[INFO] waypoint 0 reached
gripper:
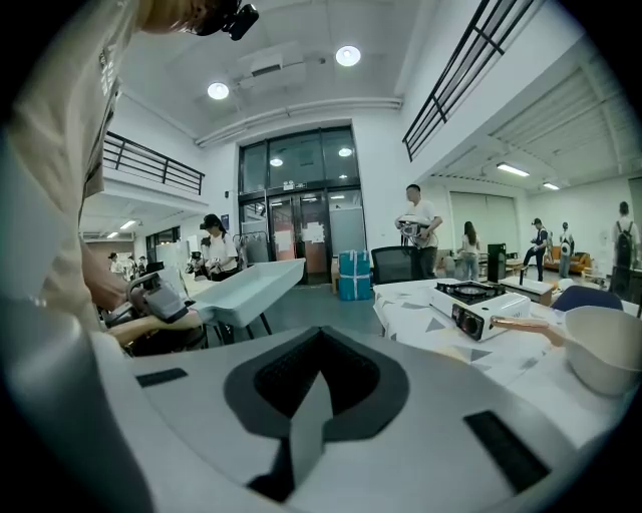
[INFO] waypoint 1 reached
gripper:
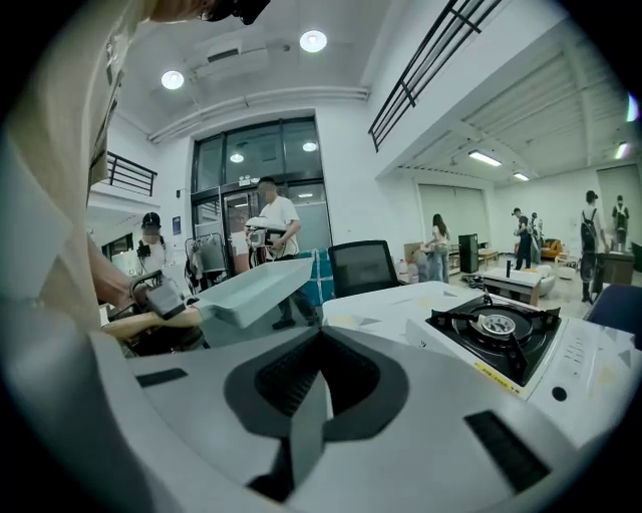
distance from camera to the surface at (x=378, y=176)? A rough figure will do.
Close to 3.2 m.
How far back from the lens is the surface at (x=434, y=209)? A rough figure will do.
Roughly 3.5 m from the viewpoint.
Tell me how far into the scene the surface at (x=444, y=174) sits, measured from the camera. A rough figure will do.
It's about 3.4 m away.
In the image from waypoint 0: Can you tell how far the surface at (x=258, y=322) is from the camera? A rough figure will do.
Looks like 2.1 m.
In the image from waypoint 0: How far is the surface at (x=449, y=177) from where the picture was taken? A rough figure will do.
The camera is 3.1 m from the surface at (x=449, y=177).
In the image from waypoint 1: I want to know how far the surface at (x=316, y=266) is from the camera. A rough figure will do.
About 2.3 m from the camera.
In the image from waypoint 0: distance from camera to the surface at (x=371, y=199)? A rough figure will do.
Depth: 3.5 m.
